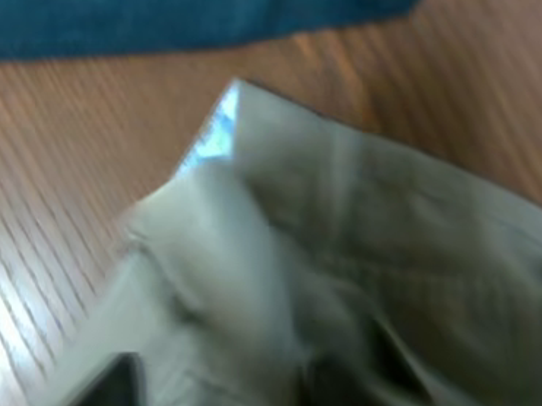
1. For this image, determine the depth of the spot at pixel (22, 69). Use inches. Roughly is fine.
About 7 inches from the camera.
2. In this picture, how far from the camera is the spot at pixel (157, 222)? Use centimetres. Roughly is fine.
It's roughly 19 centimetres from the lens.
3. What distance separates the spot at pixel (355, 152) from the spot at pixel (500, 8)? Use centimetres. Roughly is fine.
Somewhere around 11 centimetres.
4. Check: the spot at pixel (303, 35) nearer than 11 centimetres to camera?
no
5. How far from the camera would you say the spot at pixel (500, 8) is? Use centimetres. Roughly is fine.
Its depth is about 24 centimetres.
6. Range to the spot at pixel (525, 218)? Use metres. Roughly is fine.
0.23 metres, roughly.
